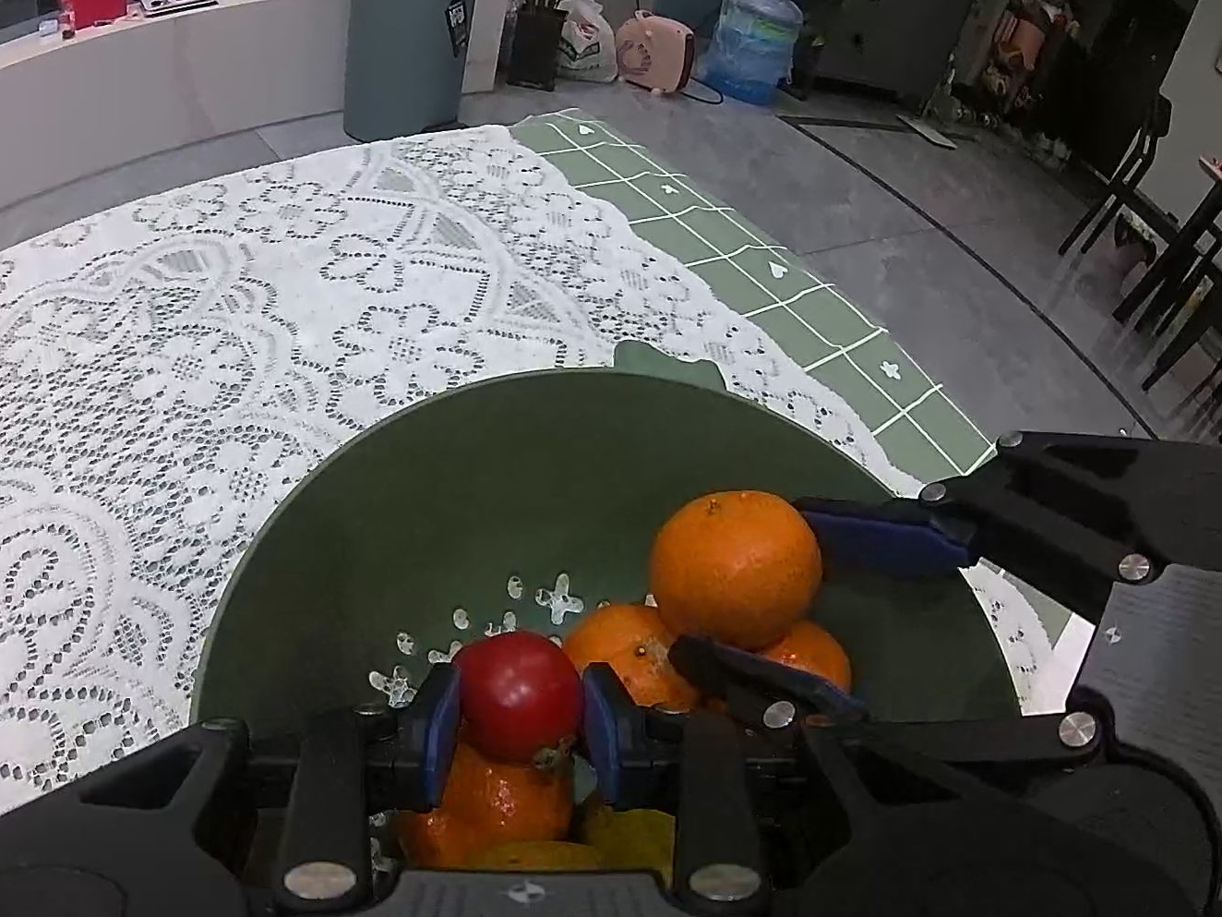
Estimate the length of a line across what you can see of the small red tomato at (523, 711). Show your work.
Physical size ≈ 2.9 cm
Edges: (511, 633), (531, 761)
Size in the image = √((531 - 511)² + (761 - 633)²) = 130 px
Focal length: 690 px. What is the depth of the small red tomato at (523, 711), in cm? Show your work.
Distance from the camera = focal length · physical size / size in the image = 690 · 2.9 / 130 = 15.4 cm
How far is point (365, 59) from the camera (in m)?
1.13
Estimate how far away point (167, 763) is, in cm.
8.1
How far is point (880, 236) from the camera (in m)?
1.46
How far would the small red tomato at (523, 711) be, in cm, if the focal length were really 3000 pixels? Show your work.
Distance from the camera = focal length · physical size / size in the image = 3000 · 2.9 / 130 = 66.9 cm
